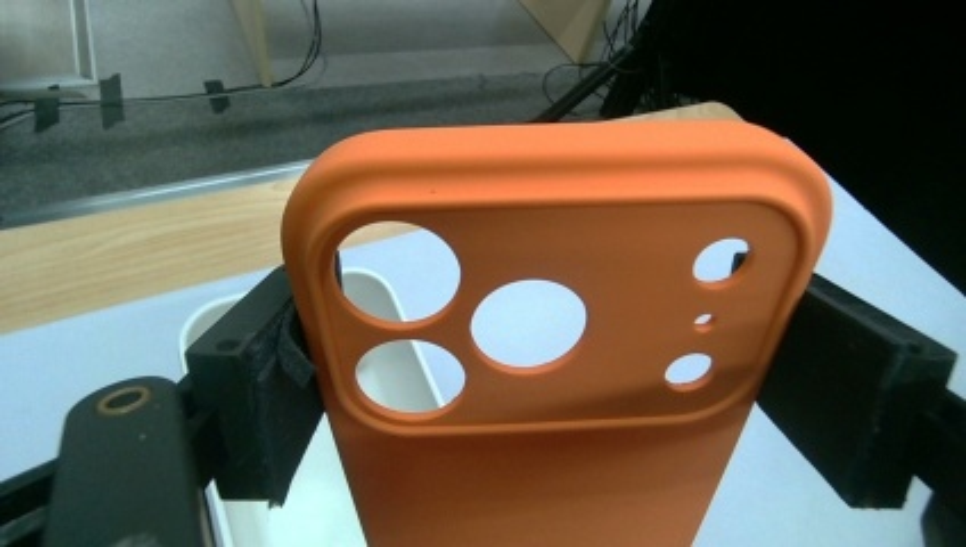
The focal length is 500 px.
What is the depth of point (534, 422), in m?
0.09
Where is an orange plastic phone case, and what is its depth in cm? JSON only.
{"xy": [572, 454], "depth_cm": 9.0}
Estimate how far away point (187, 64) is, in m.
1.53
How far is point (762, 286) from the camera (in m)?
0.07
